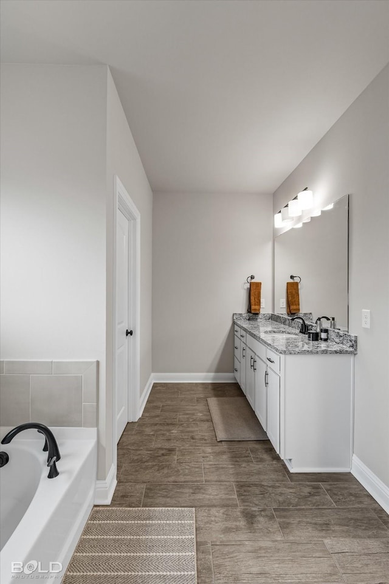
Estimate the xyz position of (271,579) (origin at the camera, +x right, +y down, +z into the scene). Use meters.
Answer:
(0.34, 1.27, 1.53)

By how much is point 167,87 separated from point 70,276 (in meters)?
1.43

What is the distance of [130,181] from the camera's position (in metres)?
2.97

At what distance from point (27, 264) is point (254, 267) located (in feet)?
10.8

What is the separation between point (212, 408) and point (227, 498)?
1582 millimetres

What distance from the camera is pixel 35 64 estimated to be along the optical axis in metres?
2.07

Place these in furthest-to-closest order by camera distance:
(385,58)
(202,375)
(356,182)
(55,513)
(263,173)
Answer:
(202,375) > (263,173) > (356,182) > (385,58) > (55,513)

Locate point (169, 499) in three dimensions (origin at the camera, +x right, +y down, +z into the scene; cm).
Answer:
(-15, 127, 213)

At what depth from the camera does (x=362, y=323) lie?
2334mm

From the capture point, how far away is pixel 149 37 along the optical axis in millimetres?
1873

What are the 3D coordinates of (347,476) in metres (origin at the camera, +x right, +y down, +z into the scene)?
(1.05, 1.27, 2.39)

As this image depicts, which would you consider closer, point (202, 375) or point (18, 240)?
point (18, 240)

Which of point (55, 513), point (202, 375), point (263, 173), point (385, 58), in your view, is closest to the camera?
point (55, 513)

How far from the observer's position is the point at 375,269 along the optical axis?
7.23 ft

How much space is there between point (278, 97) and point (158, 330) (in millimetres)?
3166

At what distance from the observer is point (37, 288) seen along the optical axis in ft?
6.79

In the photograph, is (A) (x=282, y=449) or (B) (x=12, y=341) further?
(A) (x=282, y=449)

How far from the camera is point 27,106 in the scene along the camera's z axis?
2064 mm

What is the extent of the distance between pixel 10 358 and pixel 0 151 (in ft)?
4.06

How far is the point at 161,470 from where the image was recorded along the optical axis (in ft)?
8.09

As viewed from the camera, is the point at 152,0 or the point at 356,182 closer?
the point at 152,0

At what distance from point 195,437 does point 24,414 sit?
59.7 inches

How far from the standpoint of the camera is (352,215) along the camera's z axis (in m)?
2.51
